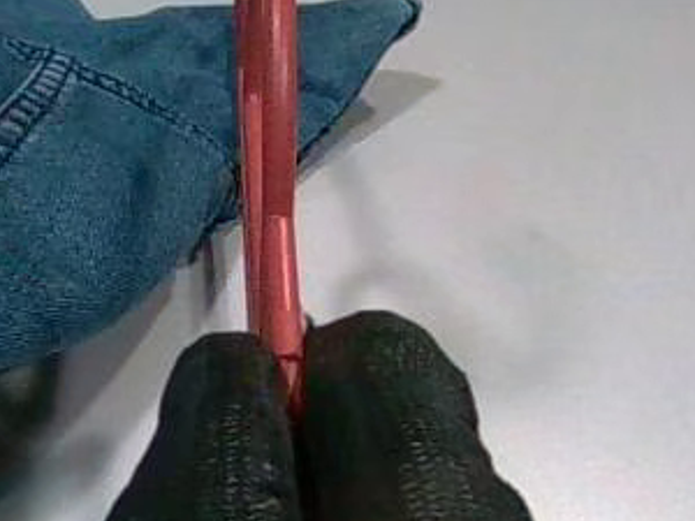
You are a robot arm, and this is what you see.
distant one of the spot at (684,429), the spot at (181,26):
the spot at (181,26)
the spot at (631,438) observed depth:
23 centimeters
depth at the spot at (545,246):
29 centimeters
